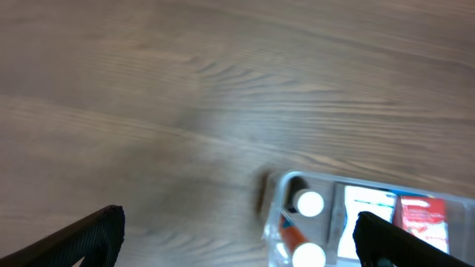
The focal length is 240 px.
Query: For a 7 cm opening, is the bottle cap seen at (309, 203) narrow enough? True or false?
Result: True
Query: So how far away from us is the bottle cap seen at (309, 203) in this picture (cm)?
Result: 28.4 cm
